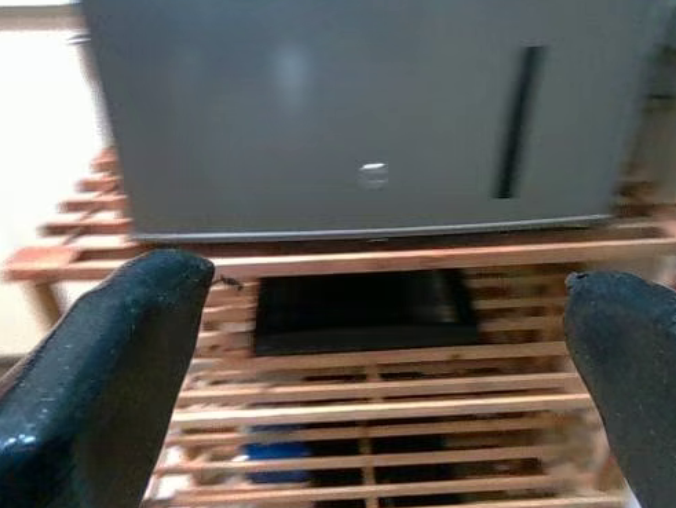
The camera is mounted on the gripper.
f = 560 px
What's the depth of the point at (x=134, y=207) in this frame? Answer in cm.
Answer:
About 47.0 centimetres.
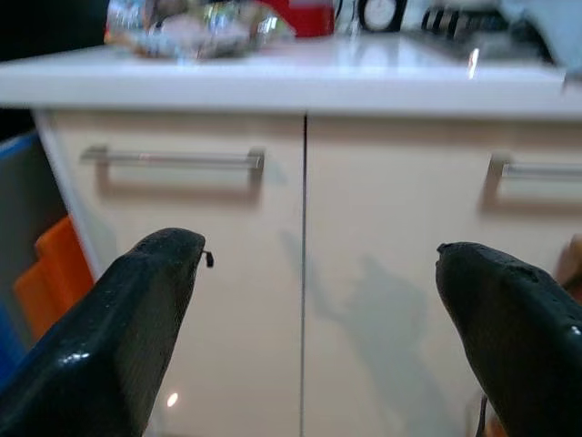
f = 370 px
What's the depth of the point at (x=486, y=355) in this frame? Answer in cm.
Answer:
About 8.1 centimetres.
